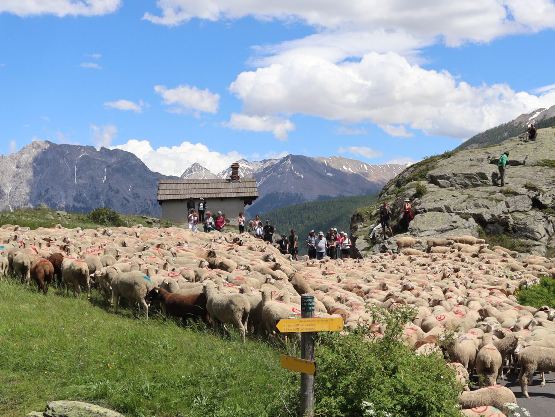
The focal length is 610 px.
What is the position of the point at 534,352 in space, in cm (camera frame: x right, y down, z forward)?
(619, 351, 1479)

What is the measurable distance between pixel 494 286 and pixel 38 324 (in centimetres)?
1846

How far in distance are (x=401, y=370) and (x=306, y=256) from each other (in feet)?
101

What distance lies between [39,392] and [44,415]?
1126 mm

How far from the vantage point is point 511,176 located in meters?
45.6

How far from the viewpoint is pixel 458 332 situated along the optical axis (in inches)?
576

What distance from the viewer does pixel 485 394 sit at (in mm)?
10680

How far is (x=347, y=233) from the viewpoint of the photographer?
45.6 meters

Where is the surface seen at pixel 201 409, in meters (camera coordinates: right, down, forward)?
(-1.29, 3.41, 9.98)

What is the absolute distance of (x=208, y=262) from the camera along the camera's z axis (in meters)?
22.5

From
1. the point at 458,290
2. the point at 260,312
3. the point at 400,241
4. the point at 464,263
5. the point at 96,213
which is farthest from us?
the point at 96,213

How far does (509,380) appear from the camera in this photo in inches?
626

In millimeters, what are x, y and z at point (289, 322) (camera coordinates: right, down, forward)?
(152, 1464, 7651)

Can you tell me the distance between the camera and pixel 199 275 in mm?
19619

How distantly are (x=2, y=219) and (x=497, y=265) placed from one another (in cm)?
2846

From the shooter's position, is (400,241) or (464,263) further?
(400,241)

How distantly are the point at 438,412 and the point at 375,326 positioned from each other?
2.91 m

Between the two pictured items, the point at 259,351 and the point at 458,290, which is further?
the point at 458,290

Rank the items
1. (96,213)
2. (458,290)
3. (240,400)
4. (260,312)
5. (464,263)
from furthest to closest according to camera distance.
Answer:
(96,213), (464,263), (458,290), (260,312), (240,400)

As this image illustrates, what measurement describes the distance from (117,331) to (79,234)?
15467 millimetres

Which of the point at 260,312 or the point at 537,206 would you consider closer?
the point at 260,312

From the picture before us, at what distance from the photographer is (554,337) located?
15.7 meters

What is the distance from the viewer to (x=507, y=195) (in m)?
43.0
